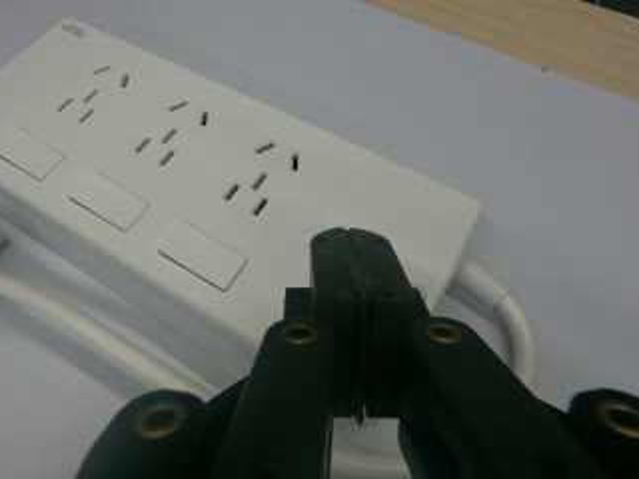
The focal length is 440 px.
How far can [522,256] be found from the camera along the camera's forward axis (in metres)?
0.18

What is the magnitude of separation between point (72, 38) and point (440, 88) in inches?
7.02

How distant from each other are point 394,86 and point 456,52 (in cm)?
4.3

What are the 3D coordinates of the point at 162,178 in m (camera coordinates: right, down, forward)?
(-0.060, -0.023, 0.163)

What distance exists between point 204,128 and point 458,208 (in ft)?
0.34

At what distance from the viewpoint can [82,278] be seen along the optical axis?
17.1 cm

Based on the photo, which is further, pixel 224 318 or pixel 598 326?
pixel 598 326

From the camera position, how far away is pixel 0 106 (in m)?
0.18

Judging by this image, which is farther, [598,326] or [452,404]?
[598,326]

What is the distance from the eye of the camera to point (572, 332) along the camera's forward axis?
6.37 inches

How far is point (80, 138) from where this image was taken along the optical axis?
0.17 metres

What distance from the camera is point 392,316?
3.00 inches

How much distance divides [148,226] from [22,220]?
2.45 inches

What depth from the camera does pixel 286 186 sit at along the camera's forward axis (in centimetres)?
16.2

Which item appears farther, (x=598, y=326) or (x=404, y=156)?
(x=404, y=156)

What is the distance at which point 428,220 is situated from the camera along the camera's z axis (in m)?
0.16

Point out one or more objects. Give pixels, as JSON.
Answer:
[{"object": "cord", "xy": [508, 300]}]

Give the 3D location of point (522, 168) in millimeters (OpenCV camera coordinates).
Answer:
(91, -32, 196)
